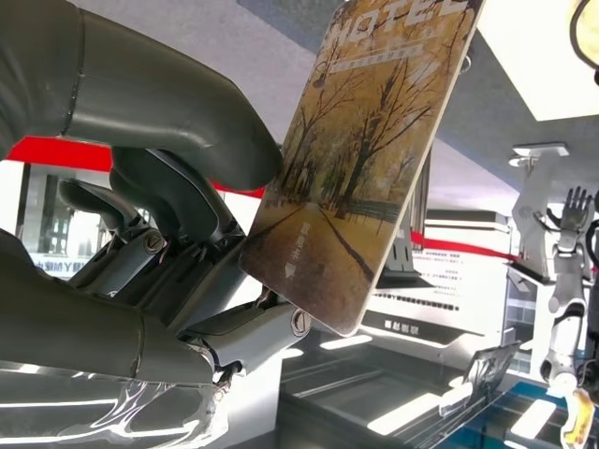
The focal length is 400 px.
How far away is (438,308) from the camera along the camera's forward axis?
7.511 meters

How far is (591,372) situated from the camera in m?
1.641

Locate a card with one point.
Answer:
(362, 159)

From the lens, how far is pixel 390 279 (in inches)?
48.36

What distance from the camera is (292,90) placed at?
8.003 ft

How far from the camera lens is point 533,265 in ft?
9.796

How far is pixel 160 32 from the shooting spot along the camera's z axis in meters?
1.822

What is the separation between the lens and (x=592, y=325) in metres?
1.682

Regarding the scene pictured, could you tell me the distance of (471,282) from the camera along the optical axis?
7.303 meters
